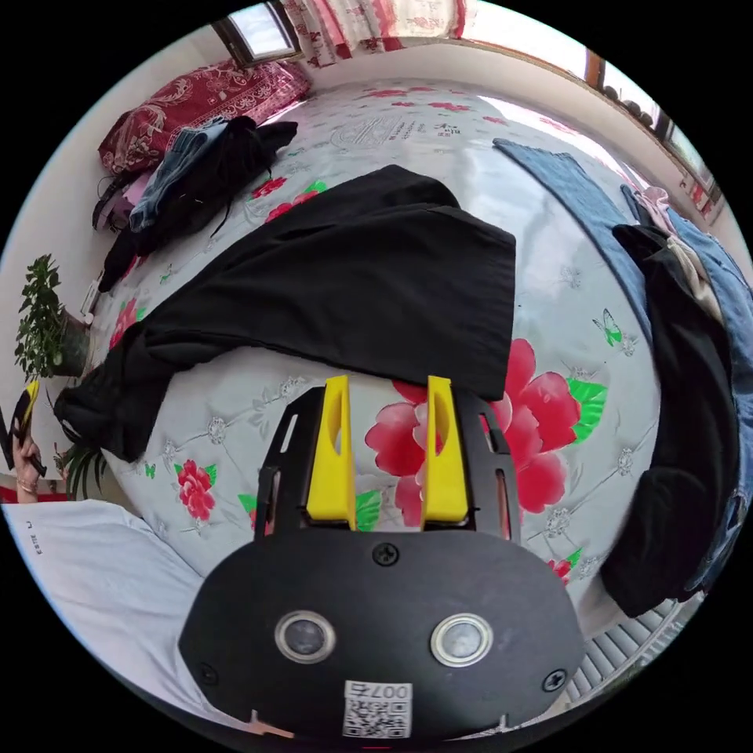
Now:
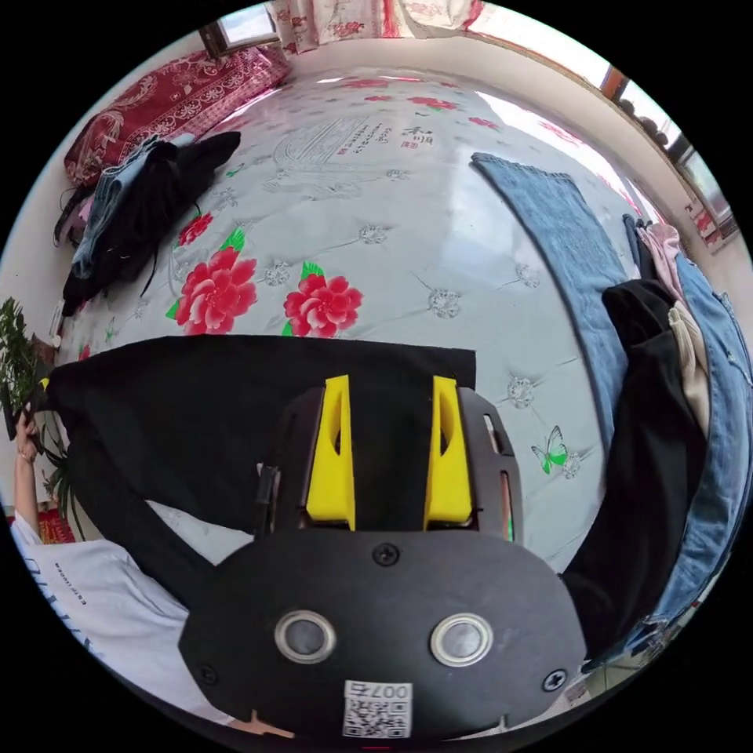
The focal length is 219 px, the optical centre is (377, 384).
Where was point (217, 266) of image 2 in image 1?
[302, 203]
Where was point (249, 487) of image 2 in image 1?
[338, 356]
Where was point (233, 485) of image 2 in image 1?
[317, 360]
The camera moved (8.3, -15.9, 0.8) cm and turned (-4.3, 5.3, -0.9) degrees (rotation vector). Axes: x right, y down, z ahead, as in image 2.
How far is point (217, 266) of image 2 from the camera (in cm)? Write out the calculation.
Same point in image 1: (302, 203)
Lens distortion: too large to triangulate
Estimated depth ~ 24.0 cm
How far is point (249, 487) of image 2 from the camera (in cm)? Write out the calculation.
Same point in image 1: (338, 356)
Lens distortion: too large to triangulate
Estimated depth ~ 20.4 cm
